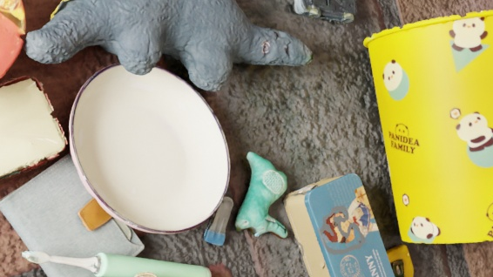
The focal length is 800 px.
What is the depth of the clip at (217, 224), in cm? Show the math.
Opposite edges: (232, 199), (209, 243)
Real size ≈ 5.7 cm
Size in the image = √((232 - 209)² + (243 - 199)²) = 50 px
Distance = focal length × real size / size in the image = 800 × 5.7 / 50 = 91.2 cm
